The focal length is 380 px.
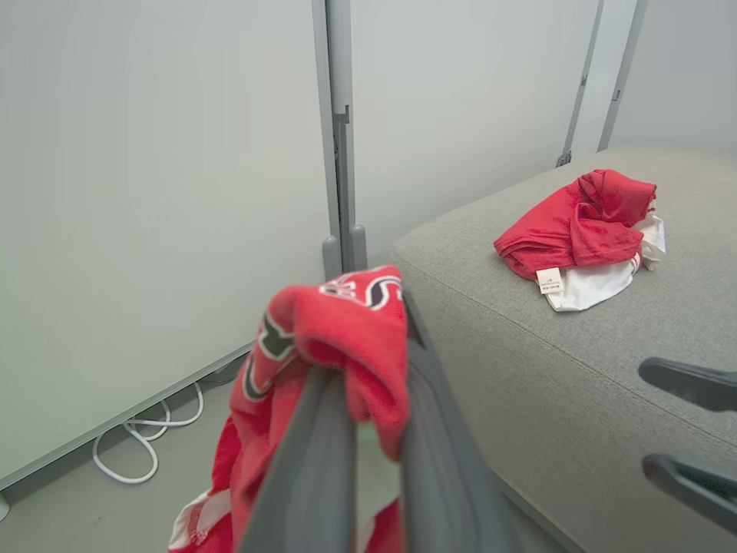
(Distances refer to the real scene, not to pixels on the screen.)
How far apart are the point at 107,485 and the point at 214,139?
23.23 inches

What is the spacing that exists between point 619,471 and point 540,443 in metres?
0.082

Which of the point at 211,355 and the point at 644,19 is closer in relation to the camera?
the point at 211,355

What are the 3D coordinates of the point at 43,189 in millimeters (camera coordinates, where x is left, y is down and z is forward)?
(398, -107, 460)

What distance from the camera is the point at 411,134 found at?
845mm

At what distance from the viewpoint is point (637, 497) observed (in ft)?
1.088

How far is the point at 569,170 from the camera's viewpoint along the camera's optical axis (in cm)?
81.5

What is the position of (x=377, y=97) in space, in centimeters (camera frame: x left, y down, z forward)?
(-1.9, -36.0, 73.8)

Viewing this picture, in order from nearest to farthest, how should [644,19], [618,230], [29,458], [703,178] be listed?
[618,230]
[29,458]
[703,178]
[644,19]

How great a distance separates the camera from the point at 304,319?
3.14 inches

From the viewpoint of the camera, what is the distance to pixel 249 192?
645 millimetres

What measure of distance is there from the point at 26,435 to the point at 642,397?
80.5 cm

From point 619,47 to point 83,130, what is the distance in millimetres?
1461

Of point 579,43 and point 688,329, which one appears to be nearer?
point 688,329

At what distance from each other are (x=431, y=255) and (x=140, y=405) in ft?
1.875

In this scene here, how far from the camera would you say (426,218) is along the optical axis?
40.28 inches

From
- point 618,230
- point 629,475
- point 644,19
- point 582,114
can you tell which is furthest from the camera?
point 582,114

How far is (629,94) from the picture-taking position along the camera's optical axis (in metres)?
1.174

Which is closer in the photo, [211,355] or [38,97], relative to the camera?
[38,97]

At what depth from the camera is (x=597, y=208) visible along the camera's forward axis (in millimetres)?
449

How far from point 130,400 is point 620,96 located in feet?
5.290

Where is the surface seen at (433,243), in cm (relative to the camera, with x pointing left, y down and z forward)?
(-9.9, -5.1, 56.0)

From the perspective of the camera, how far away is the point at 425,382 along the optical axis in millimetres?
72
